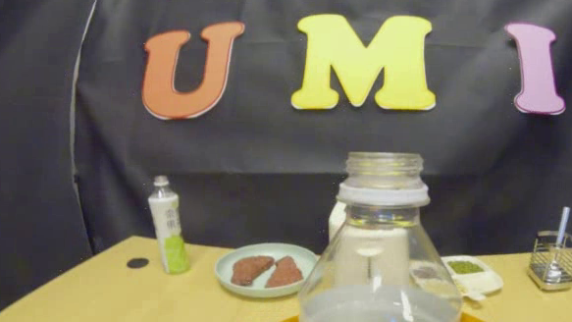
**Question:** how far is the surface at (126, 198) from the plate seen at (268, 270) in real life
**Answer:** 54.6 centimetres

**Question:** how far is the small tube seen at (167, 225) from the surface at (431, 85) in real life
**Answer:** 67.2 centimetres

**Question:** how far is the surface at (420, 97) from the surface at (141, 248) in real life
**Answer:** 81.8 centimetres

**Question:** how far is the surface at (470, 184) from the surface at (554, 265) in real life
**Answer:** 30.9 centimetres

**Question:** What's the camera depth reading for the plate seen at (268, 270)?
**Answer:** 58.6 centimetres

